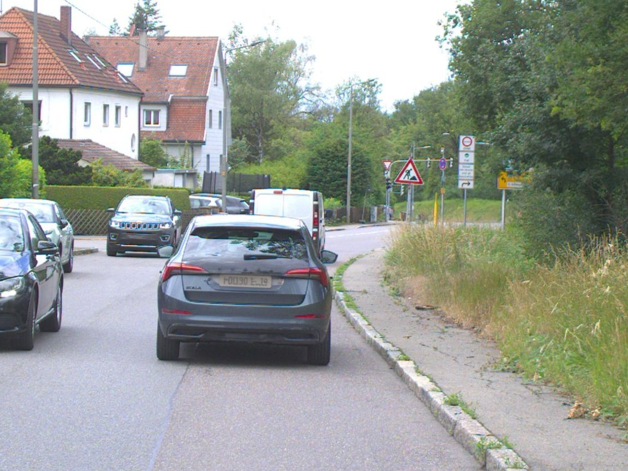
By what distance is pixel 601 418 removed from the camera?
13.7 m

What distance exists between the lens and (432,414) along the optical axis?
14733mm

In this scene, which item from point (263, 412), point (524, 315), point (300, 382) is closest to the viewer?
point (263, 412)

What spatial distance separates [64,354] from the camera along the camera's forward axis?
18920mm

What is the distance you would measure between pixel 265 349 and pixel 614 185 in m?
20.7

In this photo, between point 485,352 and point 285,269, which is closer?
point 285,269

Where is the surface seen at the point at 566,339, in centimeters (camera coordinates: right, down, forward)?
(231, 95, 1736)

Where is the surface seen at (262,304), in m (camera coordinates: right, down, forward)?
(-0.48, 0.64, 17.51)

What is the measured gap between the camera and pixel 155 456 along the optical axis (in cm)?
1166

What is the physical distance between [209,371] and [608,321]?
3.70m

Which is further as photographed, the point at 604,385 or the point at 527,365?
the point at 527,365

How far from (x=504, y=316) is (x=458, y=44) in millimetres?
37288

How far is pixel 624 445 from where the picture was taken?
40.6ft

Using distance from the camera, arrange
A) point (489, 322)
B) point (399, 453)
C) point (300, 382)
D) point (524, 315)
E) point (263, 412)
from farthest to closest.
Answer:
point (489, 322) > point (524, 315) > point (300, 382) > point (263, 412) > point (399, 453)

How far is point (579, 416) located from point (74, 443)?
3.93 metres

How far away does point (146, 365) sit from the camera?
1797 centimetres

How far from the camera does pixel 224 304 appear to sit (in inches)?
690

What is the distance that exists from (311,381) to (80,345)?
3639 millimetres

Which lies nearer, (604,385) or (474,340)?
(604,385)

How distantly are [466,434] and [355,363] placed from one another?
636 centimetres

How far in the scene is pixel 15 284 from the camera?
19.0m

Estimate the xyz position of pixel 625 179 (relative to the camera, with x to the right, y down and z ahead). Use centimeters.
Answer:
(604, -109, 3685)

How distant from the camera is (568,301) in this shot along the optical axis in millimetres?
16057
